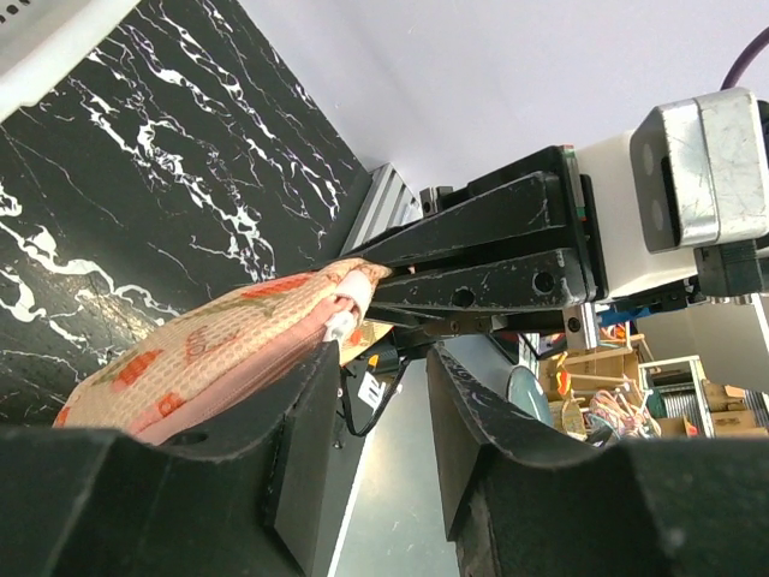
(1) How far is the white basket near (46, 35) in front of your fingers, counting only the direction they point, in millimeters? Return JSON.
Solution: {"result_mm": 207}
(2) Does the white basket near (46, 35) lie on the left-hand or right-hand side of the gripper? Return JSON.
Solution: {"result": "left"}
